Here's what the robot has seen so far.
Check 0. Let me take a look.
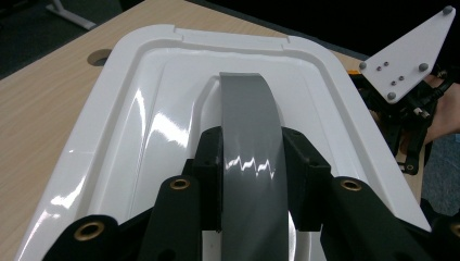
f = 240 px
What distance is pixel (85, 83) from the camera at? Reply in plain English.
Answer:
Pixel (85, 83) sits 0.372 m from the camera.
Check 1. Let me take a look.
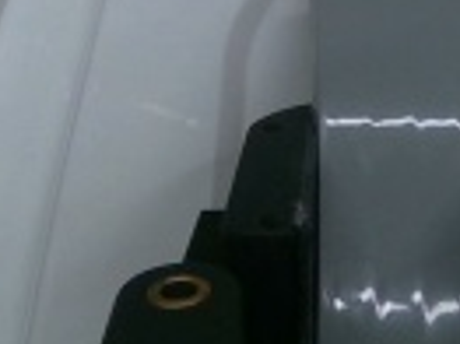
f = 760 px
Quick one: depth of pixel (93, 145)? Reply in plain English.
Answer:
Pixel (93, 145) is at a depth of 0.160 m.
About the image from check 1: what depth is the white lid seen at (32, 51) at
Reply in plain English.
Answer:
The scene depth at the white lid seen at (32, 51) is 0.170 m.
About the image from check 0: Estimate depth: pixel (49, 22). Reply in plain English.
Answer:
The scene depth at pixel (49, 22) is 1.732 m.
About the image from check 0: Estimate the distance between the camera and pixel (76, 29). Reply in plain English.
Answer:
The estimated depth of pixel (76, 29) from the camera is 1.695 m.
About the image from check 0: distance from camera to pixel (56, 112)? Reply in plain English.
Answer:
The camera is separated from pixel (56, 112) by 0.336 m.
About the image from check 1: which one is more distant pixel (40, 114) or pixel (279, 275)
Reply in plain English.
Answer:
Comparing pixel (40, 114) with pixel (279, 275), the object at greater depth is pixel (40, 114).
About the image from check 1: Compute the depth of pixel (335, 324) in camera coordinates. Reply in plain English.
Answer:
Pixel (335, 324) lies at roughly 0.079 m from the camera.
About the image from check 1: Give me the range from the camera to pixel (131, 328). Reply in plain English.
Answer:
Relative to the camera, pixel (131, 328) sits at a depth of 0.064 m.
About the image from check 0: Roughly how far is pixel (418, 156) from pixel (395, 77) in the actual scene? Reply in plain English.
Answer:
From pixel (418, 156) to pixel (395, 77) it is 0.087 m.
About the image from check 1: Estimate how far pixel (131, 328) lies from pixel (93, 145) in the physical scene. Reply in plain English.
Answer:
The real-world distance between pixel (93, 145) and pixel (131, 328) is approximately 0.100 m.
